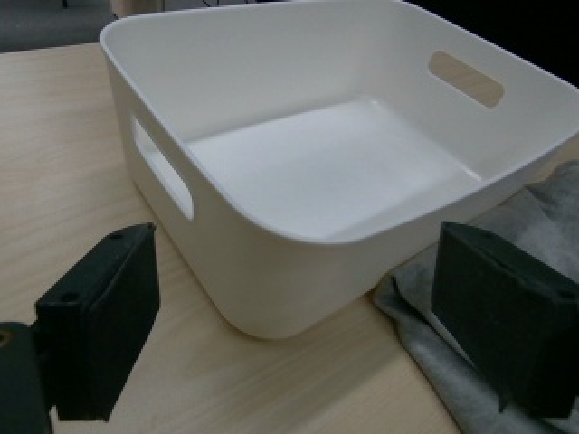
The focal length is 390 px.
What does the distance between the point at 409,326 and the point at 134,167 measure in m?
0.19

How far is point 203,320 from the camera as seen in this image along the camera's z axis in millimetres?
207

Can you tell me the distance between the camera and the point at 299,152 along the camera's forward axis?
12.76 inches

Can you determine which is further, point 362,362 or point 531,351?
point 362,362

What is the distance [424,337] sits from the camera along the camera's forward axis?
0.709 ft

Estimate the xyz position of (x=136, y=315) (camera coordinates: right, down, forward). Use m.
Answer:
(-0.033, 0.021, 0.083)

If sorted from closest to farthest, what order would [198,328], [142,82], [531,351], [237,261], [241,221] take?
[531,351] < [241,221] < [237,261] < [198,328] < [142,82]

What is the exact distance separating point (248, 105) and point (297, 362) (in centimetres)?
21.0

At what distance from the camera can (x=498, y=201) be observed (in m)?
0.26

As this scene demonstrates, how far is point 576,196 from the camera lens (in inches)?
11.46

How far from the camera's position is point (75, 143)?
281 mm

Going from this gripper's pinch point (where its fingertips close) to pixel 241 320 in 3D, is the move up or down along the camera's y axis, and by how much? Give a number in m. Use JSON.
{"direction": "down", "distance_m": 0.044}

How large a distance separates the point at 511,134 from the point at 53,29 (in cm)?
218.9

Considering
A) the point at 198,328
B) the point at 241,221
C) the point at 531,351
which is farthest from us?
the point at 198,328

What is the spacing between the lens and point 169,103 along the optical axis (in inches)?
10.94

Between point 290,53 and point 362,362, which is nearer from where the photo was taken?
point 362,362

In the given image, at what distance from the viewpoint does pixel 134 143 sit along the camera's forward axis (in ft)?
0.73

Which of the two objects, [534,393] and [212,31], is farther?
[212,31]

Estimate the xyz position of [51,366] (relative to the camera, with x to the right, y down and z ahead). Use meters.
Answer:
(-0.040, 0.025, 0.063)

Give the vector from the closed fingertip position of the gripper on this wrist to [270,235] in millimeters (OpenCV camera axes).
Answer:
(-9, -1, 22)

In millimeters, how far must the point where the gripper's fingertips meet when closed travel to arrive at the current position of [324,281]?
56

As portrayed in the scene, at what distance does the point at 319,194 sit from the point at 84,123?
0.19 metres

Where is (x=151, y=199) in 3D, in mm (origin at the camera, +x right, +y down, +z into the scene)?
(-86, -11, 240)

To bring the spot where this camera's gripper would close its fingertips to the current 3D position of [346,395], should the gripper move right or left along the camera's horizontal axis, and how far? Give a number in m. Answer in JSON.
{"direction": "right", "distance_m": 0.026}

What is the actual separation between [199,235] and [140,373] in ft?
0.24

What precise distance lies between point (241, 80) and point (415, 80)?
6.50 inches

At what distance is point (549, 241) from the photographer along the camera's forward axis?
0.27 meters
